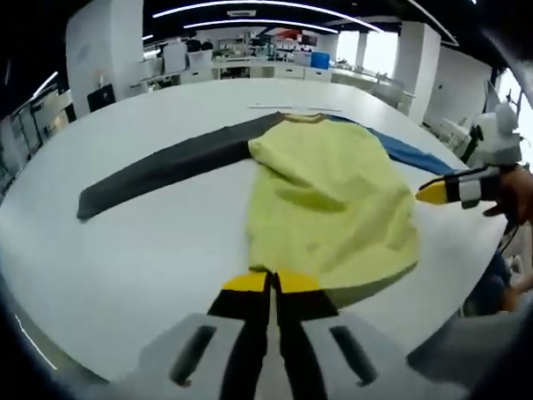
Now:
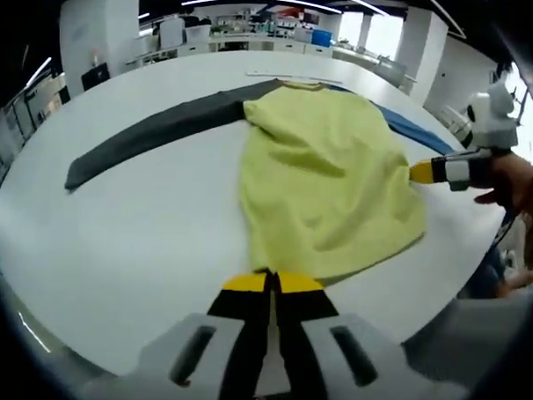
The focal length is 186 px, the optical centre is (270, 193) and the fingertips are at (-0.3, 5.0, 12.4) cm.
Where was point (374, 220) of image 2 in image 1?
[370, 249]
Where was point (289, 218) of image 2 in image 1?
[292, 250]
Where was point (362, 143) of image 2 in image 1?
[362, 177]
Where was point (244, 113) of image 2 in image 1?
[250, 152]
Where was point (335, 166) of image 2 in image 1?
[336, 201]
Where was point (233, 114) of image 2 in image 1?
[239, 152]
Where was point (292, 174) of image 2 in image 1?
[297, 212]
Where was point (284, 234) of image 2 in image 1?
[286, 261]
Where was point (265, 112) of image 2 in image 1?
[269, 151]
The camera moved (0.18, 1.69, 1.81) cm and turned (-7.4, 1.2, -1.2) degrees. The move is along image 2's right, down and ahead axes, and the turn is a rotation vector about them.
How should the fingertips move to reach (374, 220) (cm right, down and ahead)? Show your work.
Match in image 1: (370, 249)
Lens distortion: too large to triangulate
Estimated depth ≈ 15.7 cm
Right of the camera ≈ 10.0 cm
Down from the camera ≈ 2.6 cm
From the fingertips = (right, down, depth) - fingertips = (10.0, 2.6, 15.7) - (-0.3, 5.0, 12.4) = (10.3, -2.4, 3.3) cm
Between the fingers? no
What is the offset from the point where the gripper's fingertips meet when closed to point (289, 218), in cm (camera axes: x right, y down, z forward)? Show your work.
Match in image 1: (292, 250)
Lens distortion: too large to triangulate
Estimated depth ≈ 14.6 cm
Right of the camera = (x - centre x) × depth / focal length = (289 - 270) × 14.6 / 186 = 1.5 cm
Down from the camera = (y - centre y) × depth / focal length = (218 - 193) × 14.6 / 186 = 2.0 cm
From the fingertips = (right, down, depth) - fingertips = (1.5, 2.0, 14.6) - (-0.3, 5.0, 12.4) = (1.8, -3.0, 2.2) cm
Between the fingers? no
